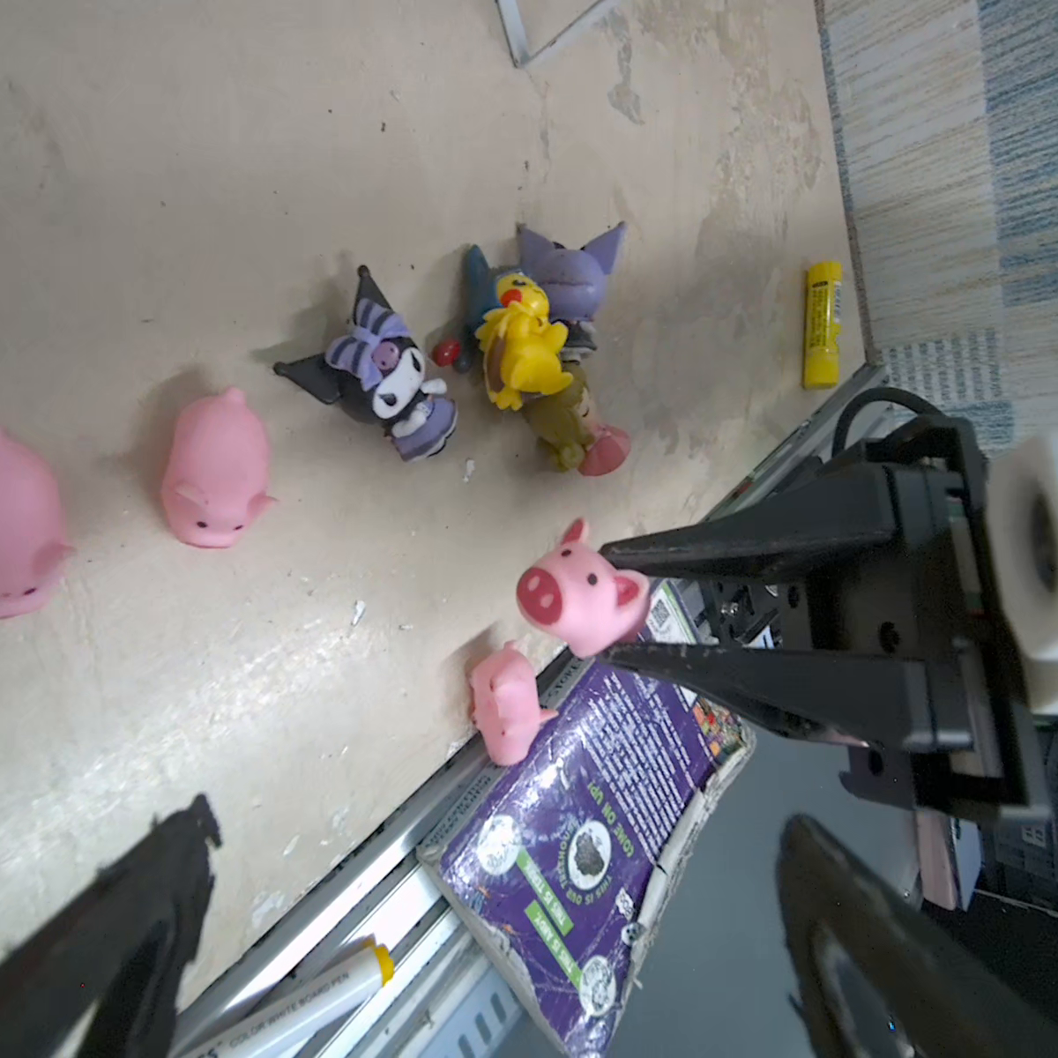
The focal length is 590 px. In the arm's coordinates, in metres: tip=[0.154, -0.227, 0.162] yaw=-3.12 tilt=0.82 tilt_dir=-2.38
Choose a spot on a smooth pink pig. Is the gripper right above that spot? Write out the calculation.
Smooth pink pig: pixel (214, 487)
Spot straight below the gripper: (221, 681)
Offset right in the image: about -0.010 m
Offset up in the image: about 0.062 m
Image right, in the arm's axes = (cos(yaw), sin(yaw)) = (cos(-3.12), sin(-3.12)) = (-1.000, -0.022)
Image up, in the arm's axes = (-sin(yaw), cos(yaw)) = (0.022, -1.000)
Move = offset right * image right + offset up * image up = -0.010 * (-1.000, -0.022) + 0.062 * (0.022, -1.000) = (0.011, -0.062) m
Target = tip + move = (0.154, -0.227) + (0.011, -0.062) = (0.165, -0.289) m
Distance to move = sqrt(0.011^2 + (-0.062)^2) = 0.063 m
Lined up (within 0.02 m)? 0.063 >= 0.02, so no
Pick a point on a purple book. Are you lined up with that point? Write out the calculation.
Purple book: pixel (561, 846)
Spot straight below the gripper: (221, 681)
Offset right in the image: about 0.150 m
Offset up in the image: about -0.091 m
Image right, in the arm's axes = (cos(yaw), sin(yaw)) = (cos(-3.12), sin(-3.12)) = (-1.000, -0.022)
Image up, in the arm's axes = (-sin(yaw), cos(yaw)) = (0.022, -1.000)
Move = offset right * image right + offset up * image up = 0.150 * (-1.000, -0.022) + (-0.091) * (0.022, -1.000) = (-0.152, 0.088) m
Target = tip + move = (0.154, -0.227) + (-0.152, 0.088) = (0.002, -0.139) m
Distance to move = sqrt((-0.152)^2 + 0.088^2) = 0.176 m
Lined up (within 0.02 m)? 0.176 >= 0.02, so no
